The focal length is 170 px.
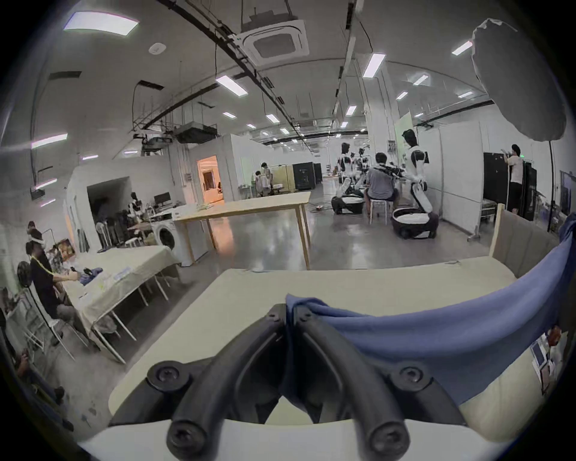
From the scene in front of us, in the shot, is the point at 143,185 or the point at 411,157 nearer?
the point at 411,157

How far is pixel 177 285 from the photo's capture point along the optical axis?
5.825ft

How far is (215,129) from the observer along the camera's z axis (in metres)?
5.783

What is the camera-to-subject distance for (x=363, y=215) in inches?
131.95

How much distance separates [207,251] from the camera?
104.29 inches

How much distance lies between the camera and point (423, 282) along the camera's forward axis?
680 millimetres

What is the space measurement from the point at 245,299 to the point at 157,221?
2095 mm

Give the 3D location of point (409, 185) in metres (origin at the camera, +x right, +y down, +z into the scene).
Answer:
(1.703, -0.650, 1.966)

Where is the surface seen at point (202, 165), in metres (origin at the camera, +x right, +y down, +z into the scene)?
(-3.786, -2.911, 6.589)

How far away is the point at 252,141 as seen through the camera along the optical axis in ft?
22.890

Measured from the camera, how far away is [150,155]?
4903mm

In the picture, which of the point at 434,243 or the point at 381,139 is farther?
the point at 381,139

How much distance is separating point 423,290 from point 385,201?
226.6cm

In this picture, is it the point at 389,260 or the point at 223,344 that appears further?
the point at 389,260

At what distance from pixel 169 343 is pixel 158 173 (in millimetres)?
7386

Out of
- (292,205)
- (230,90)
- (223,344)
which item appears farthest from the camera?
(230,90)

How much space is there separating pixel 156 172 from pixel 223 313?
24.078 ft

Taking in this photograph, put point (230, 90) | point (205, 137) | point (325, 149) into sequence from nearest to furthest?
point (230, 90) < point (205, 137) < point (325, 149)

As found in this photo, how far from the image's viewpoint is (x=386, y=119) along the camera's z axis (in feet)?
13.332

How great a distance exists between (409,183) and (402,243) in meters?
0.859

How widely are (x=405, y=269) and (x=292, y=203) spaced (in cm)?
114.4

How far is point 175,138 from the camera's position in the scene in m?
4.826

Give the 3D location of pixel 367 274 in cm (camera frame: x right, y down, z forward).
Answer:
(43.7, 24.2, 86.1)
